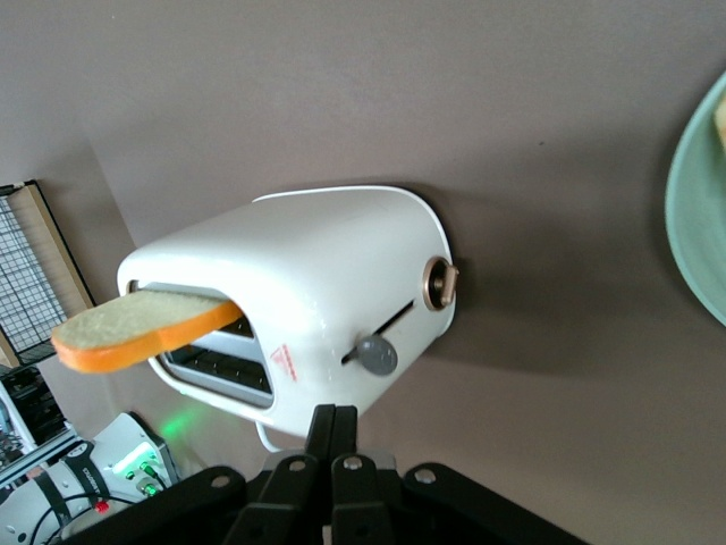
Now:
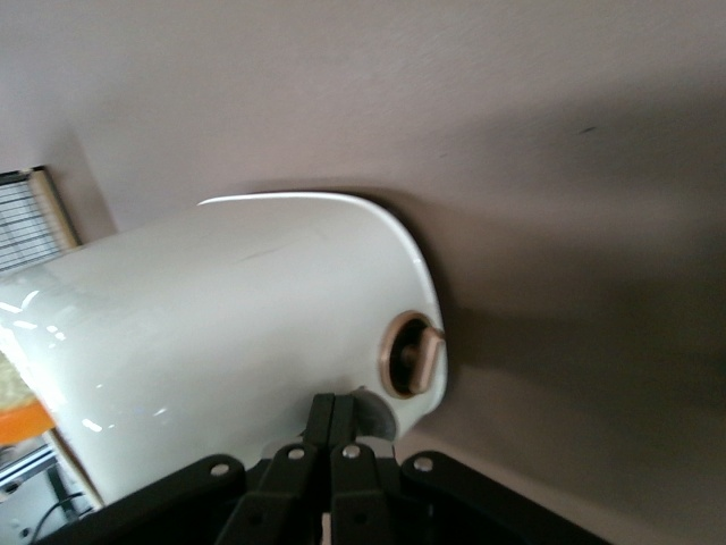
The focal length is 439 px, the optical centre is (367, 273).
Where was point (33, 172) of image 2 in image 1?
[24, 186]
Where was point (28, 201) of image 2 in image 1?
[8, 215]
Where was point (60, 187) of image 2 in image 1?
[53, 201]
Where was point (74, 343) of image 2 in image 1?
[274, 267]
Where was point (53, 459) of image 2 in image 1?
[40, 466]
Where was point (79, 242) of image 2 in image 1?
[72, 251]
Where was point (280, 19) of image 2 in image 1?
[333, 69]
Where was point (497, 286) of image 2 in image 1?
[489, 240]
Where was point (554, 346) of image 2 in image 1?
[526, 273]
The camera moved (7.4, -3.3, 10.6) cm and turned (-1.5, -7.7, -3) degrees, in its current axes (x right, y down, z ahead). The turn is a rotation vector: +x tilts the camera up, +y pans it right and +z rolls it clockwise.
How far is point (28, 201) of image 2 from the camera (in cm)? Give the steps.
Match in image 1: (8, 215)
Lens distortion: small
Without the rotation = (8, 215) rotated by (1.5, 7.7, 3) degrees = (99, 193)
Parallax in x = 99 − 28 = 71 px
Pixels from centre = 99 − 367 = -268 px
Depth = (focal length × move right − pixels from centre × move ahead) / parallax = (439 × 7.4 − (-268) × 10.6) / 71 = (3248.6 − (-2840.8)) / 71 = 6089.4 / 71 = 85.8 cm
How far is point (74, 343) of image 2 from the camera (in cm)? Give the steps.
Match in image 1: (274, 267)
Lens distortion: small
Without the rotation = (274, 267) rotated by (1.5, 7.7, 3) degrees = (335, 252)
Parallax in x = 335 − 74 = 261 px
Pixels from centre = 335 − 367 = -32 px
Depth = (focal length × move right − pixels from centre × move ahead) / parallax = (439 × 7.4 − (-32) × 10.6) / 261 = (3248.6 − (-339.2)) / 261 = 3587.8 / 261 = 13.7 cm
